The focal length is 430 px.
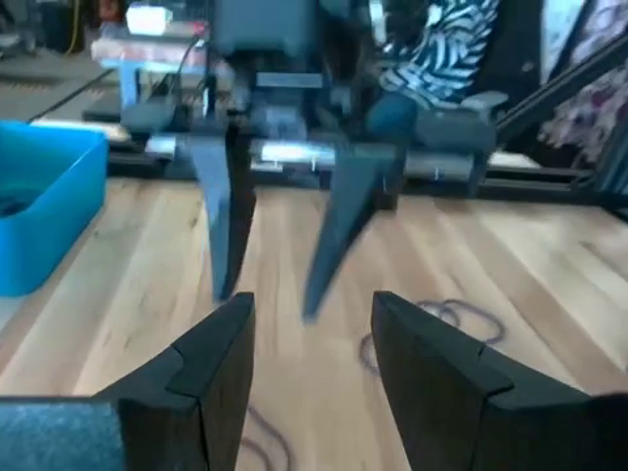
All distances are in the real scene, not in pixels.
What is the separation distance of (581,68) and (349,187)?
42.5 centimetres

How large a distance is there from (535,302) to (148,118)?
1.076 ft

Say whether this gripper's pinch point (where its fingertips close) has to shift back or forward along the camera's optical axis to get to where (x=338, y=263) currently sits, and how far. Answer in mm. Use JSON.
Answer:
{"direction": "forward", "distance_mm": 85}

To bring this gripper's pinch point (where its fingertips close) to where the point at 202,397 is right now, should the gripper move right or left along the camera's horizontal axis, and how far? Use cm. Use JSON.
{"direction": "left", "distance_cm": 1.7}

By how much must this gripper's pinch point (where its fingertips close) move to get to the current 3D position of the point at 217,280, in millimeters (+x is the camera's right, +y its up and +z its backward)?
(-47, -1, -87)

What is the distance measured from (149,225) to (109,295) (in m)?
0.102

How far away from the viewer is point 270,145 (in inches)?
8.41

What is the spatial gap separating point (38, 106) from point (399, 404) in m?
3.956

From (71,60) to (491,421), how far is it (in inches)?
225.41

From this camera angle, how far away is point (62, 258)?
321 mm

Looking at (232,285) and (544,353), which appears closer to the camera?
(232,285)

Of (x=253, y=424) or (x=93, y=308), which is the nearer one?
(x=253, y=424)

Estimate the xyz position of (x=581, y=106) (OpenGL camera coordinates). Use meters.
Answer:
(1.621, 0.783, -2.698)

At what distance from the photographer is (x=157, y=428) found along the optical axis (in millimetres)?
41

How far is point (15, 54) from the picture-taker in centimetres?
449.0

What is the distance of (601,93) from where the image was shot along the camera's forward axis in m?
2.558

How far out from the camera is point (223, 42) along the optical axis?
168 millimetres

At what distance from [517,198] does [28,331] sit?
0.532 metres

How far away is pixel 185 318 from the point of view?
28.8 centimetres

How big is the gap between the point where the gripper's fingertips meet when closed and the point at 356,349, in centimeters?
18.9

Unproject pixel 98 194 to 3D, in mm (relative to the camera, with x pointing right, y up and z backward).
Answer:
(-206, 39, -390)

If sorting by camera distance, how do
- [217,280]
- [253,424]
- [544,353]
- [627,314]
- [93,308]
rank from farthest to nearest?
[627,314] > [544,353] > [93,308] > [253,424] > [217,280]

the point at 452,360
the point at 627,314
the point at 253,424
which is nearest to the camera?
the point at 452,360

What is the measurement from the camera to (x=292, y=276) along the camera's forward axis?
0.349m

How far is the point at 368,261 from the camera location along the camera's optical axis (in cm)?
38.4

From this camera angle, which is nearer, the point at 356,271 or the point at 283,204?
the point at 356,271

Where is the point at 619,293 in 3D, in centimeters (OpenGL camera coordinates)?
(26.8, -5.1, -39.2)
